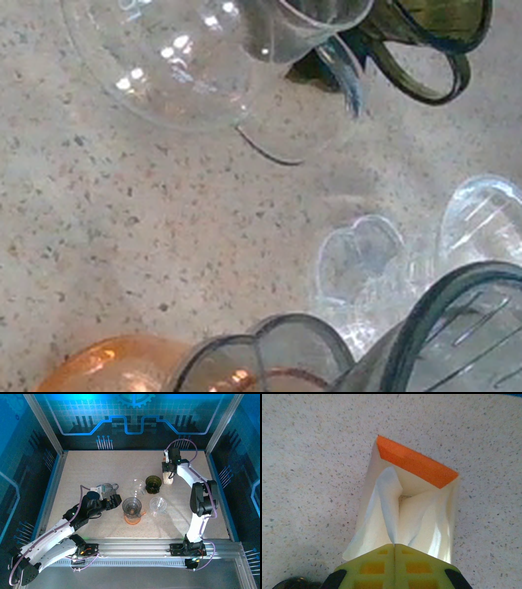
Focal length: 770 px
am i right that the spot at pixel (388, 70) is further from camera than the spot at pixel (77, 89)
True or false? True.
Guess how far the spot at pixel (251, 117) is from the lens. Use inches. Roughly 14.4 in.
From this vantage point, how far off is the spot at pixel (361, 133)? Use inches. Roughly 16.7 in.
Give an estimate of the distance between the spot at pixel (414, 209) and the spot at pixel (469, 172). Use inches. Roughly 2.8 in.
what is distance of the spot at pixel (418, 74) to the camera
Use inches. Roughly 18.8 in.
